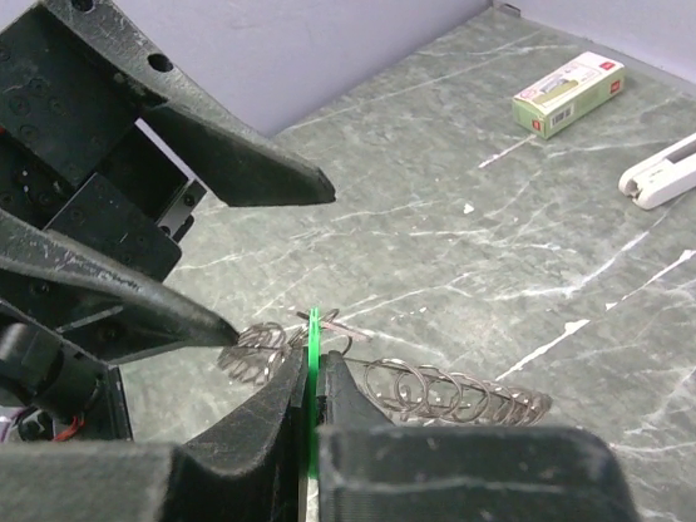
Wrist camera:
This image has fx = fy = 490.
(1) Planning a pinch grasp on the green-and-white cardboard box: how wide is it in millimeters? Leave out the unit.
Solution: 60
